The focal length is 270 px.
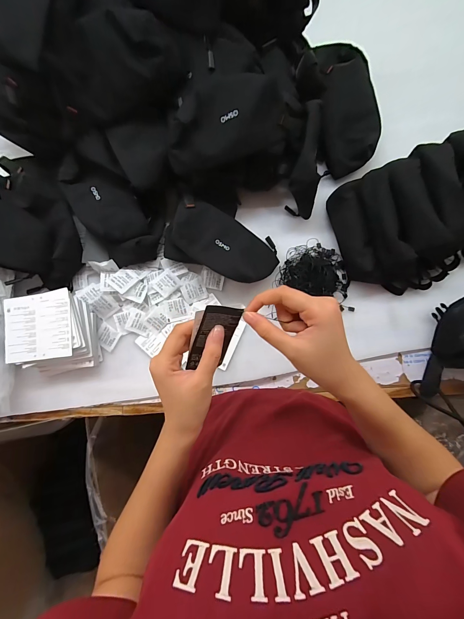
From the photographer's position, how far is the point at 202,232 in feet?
1.440

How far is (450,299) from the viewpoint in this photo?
45.2 centimetres

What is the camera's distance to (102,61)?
374mm

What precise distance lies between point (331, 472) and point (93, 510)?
0.607m

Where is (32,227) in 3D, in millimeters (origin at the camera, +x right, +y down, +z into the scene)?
(-325, -134, 441)

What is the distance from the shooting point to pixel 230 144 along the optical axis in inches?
15.91

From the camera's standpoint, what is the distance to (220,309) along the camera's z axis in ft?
0.864

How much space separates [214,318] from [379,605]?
0.742 ft

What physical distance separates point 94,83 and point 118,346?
0.396 m

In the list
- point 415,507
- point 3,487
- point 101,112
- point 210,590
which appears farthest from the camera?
point 3,487

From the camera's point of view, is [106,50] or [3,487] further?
[3,487]

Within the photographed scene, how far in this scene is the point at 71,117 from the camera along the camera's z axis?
0.397 meters

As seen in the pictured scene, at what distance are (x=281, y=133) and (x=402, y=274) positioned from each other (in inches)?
11.64

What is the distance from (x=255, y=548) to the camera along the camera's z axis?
0.198 metres

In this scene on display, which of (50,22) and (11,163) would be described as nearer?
(50,22)

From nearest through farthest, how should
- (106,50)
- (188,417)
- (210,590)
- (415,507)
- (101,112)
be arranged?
1. (210,590)
2. (415,507)
3. (188,417)
4. (106,50)
5. (101,112)

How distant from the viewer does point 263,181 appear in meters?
0.470

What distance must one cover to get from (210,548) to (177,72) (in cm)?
56.3

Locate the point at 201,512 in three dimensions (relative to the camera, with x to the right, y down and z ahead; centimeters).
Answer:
(-2.6, 16.9, 22.5)

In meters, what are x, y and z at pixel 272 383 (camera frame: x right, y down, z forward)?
(0.070, 0.129, 0.470)

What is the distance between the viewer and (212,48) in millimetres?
385

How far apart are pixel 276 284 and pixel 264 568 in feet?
1.212

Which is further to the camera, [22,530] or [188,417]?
[22,530]
